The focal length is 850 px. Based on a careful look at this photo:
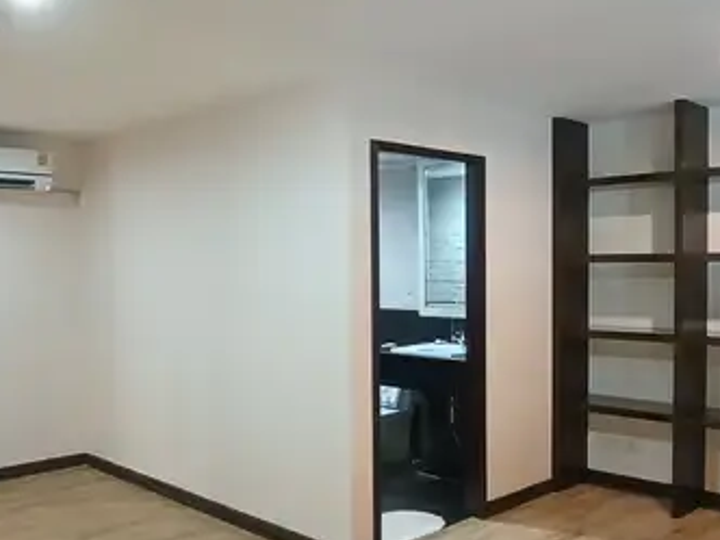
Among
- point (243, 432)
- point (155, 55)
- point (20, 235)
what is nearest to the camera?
point (155, 55)

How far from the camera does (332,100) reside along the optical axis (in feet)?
13.6

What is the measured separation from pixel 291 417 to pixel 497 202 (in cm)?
172

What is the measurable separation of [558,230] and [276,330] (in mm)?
1966

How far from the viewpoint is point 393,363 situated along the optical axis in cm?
597

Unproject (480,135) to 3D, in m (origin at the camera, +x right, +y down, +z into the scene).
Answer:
(0.69, -0.75, 4.81)

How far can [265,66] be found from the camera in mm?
3953

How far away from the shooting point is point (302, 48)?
11.9 ft

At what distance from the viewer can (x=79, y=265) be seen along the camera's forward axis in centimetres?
627

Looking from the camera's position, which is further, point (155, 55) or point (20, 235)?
point (20, 235)

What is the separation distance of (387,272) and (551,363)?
2140 mm

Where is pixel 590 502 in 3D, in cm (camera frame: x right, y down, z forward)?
(143, 144, 510)

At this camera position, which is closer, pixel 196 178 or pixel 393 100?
pixel 393 100

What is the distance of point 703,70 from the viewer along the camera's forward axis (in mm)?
4055

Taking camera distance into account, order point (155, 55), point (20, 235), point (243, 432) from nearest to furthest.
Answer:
point (155, 55) < point (243, 432) < point (20, 235)

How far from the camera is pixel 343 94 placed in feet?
13.5

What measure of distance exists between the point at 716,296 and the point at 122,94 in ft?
11.7

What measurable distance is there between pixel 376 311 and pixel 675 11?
194cm

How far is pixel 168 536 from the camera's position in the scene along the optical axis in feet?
15.3

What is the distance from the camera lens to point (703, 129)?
4932 millimetres

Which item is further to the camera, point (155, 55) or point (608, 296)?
point (608, 296)

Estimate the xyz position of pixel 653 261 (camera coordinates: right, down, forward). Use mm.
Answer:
(1751, -46, 4962)

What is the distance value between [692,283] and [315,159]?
7.51 ft
